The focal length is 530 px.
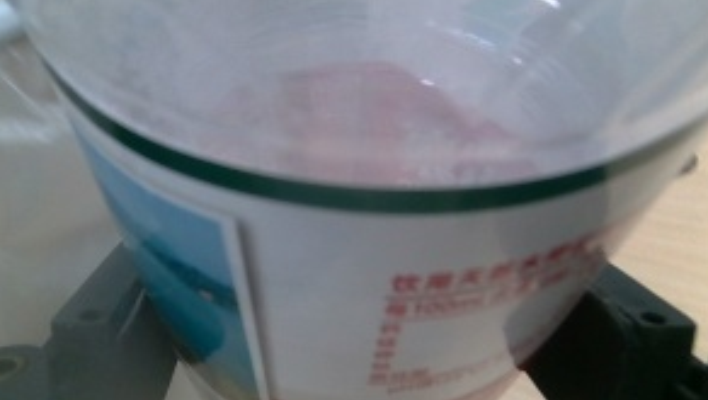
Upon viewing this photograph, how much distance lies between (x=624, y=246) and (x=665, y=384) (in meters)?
0.33

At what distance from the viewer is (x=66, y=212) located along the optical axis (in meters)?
0.17

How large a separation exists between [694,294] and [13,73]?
0.37 m

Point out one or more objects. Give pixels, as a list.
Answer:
- bottle (367, 238)

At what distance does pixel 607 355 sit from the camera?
7.7cm

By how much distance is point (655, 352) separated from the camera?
7.4cm

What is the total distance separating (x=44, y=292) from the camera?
17.2cm

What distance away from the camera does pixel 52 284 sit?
0.569ft

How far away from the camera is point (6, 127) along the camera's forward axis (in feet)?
0.51

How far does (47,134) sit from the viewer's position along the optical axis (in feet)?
0.53

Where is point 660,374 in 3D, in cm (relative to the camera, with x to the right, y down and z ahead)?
(4.1, 2.4, 7.5)

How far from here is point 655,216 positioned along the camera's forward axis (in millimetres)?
392

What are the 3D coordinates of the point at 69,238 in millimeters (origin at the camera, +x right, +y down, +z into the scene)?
(-100, 14, 176)
